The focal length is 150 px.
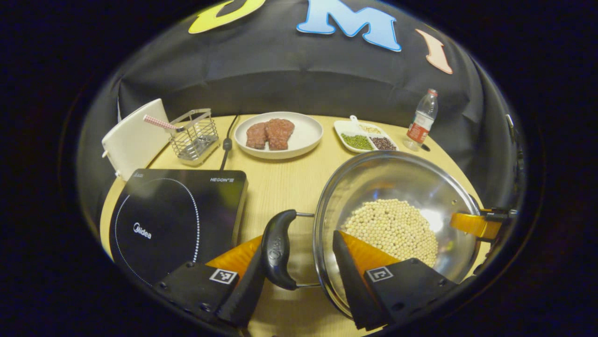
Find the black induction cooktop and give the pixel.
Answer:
(173, 219)

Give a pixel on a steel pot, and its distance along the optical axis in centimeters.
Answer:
(401, 182), 20.6 centimeters

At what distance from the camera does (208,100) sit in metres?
0.406

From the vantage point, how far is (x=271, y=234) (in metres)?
0.114

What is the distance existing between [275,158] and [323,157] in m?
0.101

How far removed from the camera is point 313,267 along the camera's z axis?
151mm

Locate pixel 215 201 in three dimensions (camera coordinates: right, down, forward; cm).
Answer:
(-10.3, 4.3, 16.0)

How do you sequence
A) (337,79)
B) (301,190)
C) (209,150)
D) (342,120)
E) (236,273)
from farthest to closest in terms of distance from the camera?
(342,120)
(337,79)
(209,150)
(301,190)
(236,273)

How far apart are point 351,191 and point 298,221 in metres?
0.087

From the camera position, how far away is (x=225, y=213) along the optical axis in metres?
0.150

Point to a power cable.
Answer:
(225,145)

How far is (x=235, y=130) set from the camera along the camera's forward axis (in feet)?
1.084

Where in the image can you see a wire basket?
[194,137]

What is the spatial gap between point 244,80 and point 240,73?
1.23 inches

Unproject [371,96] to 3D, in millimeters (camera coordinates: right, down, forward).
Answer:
(242, -282, 398)

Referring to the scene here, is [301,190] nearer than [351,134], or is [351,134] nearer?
[301,190]

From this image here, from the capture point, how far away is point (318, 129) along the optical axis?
1.201 feet

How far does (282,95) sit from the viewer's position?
0.429m

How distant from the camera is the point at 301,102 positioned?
449 millimetres

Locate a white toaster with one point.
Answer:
(133, 137)

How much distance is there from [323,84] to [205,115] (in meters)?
0.347

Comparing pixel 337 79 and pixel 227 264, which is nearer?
pixel 227 264
